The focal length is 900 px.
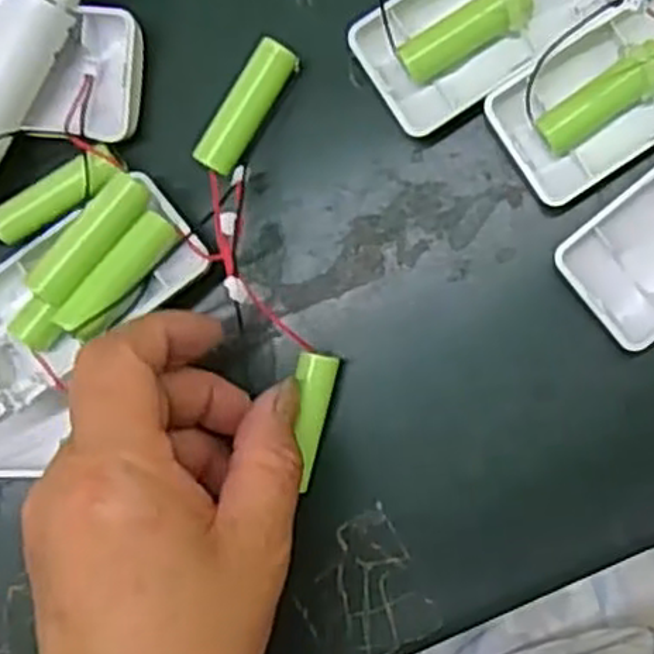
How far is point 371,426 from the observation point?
0.327 m

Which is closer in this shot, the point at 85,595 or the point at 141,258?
the point at 85,595

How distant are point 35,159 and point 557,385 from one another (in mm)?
203

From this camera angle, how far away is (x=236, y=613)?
26.9 cm

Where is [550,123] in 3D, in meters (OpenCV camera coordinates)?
(0.076, -0.069, 0.301)

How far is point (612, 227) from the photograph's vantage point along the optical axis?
305 mm

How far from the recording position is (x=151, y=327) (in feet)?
0.935

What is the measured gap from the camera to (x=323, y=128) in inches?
12.99

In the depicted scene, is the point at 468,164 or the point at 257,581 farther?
the point at 468,164

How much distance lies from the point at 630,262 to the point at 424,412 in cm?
9.0

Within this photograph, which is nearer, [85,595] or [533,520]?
[85,595]

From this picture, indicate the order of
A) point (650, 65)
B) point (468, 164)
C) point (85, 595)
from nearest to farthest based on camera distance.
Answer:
point (85, 595)
point (650, 65)
point (468, 164)

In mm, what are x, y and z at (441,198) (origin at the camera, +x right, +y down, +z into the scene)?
(41, -46, 321)

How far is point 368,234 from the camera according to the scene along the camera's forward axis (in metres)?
0.327

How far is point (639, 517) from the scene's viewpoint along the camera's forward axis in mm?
307

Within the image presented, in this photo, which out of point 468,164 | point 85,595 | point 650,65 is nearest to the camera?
point 85,595

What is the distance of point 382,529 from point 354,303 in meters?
0.082

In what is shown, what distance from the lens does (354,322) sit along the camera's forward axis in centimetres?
32.8

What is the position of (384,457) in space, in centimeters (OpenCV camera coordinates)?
(2.1, 4.7, 32.6)

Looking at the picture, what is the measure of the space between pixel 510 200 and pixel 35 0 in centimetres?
17.2

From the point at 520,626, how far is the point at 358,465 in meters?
0.089

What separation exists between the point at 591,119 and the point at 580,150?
0.014 metres

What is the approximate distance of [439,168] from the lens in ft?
1.055
